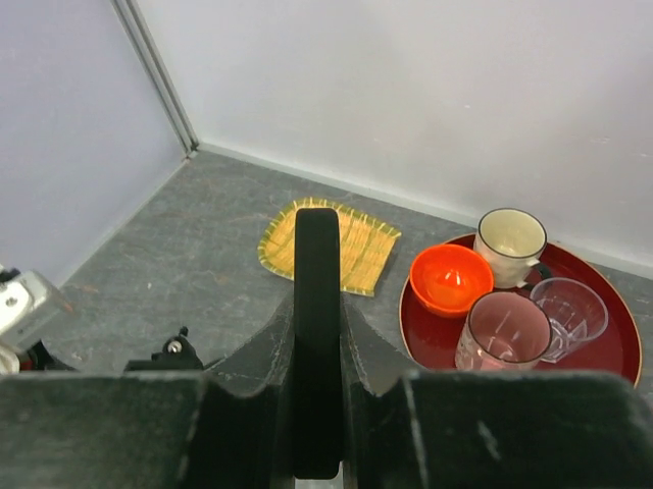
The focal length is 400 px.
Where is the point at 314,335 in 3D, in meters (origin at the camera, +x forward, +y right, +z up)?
(0.107, -0.003, -0.024)

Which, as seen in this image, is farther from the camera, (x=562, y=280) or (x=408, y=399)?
(x=562, y=280)

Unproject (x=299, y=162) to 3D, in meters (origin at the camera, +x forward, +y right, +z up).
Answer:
(0.814, -0.052, 0.169)

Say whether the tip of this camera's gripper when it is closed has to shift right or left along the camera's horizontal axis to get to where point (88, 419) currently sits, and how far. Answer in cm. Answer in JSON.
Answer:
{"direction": "left", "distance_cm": 1.7}

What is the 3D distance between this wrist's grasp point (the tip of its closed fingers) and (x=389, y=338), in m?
0.442

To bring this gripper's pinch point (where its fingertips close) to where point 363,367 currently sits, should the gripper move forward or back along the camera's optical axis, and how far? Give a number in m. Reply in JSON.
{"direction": "back", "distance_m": 0.069}

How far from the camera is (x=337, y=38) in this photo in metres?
0.573

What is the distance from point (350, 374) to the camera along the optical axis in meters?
0.077

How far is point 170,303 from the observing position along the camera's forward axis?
2.126 ft

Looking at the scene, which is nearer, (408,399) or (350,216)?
(408,399)

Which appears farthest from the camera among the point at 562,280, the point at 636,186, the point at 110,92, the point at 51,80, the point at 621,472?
the point at 110,92

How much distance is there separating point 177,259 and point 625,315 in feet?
2.259

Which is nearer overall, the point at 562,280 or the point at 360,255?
the point at 562,280

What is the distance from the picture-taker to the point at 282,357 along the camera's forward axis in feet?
0.287

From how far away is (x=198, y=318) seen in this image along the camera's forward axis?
0.625 meters

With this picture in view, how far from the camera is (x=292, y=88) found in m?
0.682

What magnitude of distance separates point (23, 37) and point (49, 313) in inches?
22.09

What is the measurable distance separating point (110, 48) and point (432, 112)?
582mm

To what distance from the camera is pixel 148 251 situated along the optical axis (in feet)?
2.380

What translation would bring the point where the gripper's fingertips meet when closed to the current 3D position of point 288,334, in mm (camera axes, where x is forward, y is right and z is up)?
(-46, -8, -2)

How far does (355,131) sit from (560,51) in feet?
1.058

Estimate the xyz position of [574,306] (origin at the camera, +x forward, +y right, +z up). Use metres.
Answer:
(0.499, 0.316, -0.077)

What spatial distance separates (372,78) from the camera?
0.595 m

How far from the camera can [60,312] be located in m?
0.271

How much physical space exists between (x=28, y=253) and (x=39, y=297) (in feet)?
1.869

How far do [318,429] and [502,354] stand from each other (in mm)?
455

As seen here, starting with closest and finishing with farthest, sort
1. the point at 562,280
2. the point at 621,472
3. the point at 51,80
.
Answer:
the point at 621,472 < the point at 562,280 < the point at 51,80
